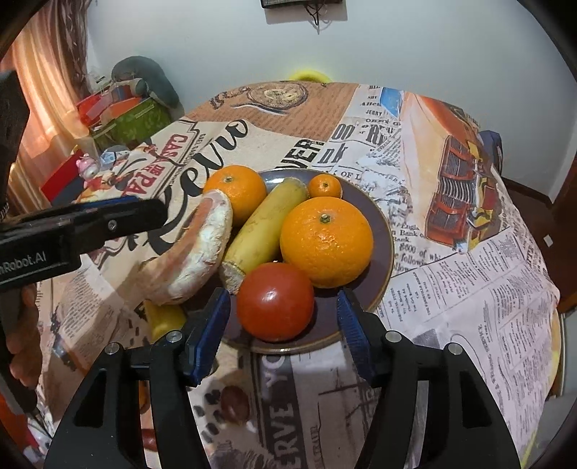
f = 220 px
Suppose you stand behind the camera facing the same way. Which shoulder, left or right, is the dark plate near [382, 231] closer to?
right
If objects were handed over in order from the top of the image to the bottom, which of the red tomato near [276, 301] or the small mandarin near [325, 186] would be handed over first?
the small mandarin
